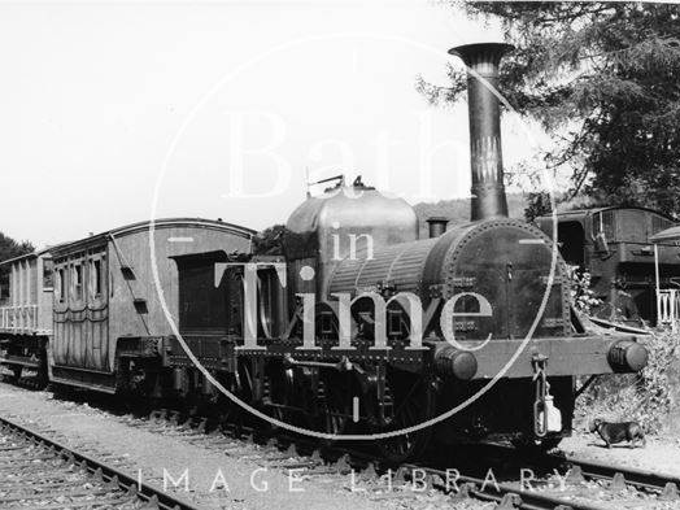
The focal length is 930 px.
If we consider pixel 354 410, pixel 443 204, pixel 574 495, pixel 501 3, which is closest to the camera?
pixel 574 495

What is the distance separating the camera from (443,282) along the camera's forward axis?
8.41 metres

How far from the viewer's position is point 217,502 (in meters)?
7.88

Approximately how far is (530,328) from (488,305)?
0.51 metres

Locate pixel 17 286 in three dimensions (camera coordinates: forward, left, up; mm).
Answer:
(22862, 7856, -759)

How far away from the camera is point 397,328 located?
8.99 meters

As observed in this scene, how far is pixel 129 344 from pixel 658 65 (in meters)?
9.95

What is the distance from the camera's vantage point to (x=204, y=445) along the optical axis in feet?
37.2

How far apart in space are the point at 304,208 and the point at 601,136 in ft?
29.1

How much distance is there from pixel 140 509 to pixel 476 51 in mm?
5450

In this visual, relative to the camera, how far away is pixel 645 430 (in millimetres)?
11449

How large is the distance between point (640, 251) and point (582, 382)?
517 cm

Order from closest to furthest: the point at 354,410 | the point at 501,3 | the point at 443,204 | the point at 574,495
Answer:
the point at 574,495 → the point at 354,410 → the point at 443,204 → the point at 501,3

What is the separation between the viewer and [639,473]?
818 centimetres

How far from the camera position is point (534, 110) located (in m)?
17.1

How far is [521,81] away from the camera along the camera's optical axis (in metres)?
17.7

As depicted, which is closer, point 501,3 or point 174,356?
point 174,356

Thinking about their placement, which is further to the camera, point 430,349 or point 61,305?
point 61,305

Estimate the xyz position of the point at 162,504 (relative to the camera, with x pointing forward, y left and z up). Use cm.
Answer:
(776, 147, -207)

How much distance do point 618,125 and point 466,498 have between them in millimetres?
11215

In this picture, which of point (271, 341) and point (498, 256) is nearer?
point (498, 256)

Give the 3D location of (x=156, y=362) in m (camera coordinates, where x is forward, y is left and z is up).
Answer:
(14.40, 2.82, -1.66)

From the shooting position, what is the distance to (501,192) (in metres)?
9.21
